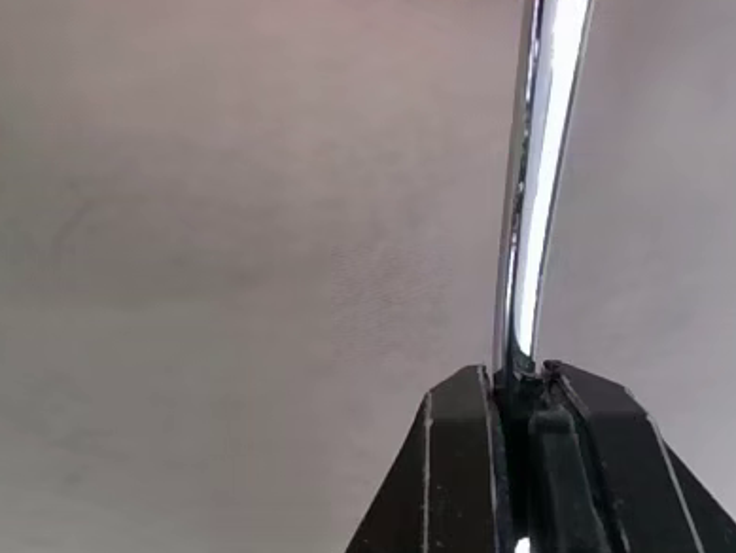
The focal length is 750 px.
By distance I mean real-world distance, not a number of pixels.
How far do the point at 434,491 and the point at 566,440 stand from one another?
15mm

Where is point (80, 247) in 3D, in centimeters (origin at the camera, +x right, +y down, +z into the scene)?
(-3.7, -0.4, 10.3)

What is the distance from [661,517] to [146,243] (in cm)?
7.5

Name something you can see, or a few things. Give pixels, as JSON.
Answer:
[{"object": "spoon", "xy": [545, 110]}]

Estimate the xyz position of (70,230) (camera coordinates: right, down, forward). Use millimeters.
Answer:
(-38, -6, 102)

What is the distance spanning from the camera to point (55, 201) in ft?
0.331

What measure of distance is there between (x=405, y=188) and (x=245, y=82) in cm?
2.6

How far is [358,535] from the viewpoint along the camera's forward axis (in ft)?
0.212

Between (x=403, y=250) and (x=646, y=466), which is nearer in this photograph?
(x=646, y=466)

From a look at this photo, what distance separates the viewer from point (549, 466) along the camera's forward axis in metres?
0.069

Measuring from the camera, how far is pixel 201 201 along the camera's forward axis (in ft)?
0.350

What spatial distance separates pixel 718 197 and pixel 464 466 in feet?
0.270

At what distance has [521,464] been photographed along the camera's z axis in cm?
7.8

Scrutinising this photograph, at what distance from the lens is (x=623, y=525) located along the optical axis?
60mm

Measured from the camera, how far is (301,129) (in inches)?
4.23

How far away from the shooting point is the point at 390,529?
64 millimetres
